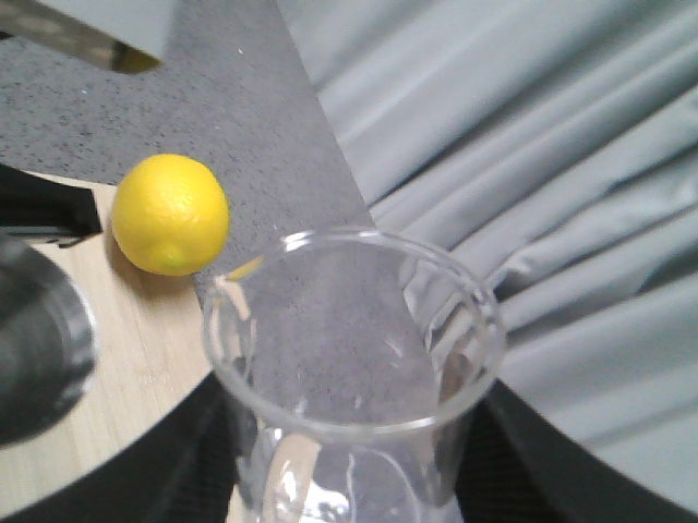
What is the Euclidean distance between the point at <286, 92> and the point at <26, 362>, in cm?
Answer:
I'd say 58.2 cm.
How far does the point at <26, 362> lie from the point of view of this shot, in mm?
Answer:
It's roughly 119 mm from the lens.
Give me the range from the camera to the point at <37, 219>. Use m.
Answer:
I'd say 0.180 m.
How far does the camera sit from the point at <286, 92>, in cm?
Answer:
I'd say 65.9 cm.
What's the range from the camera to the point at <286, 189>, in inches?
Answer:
Estimated at 21.4 in.
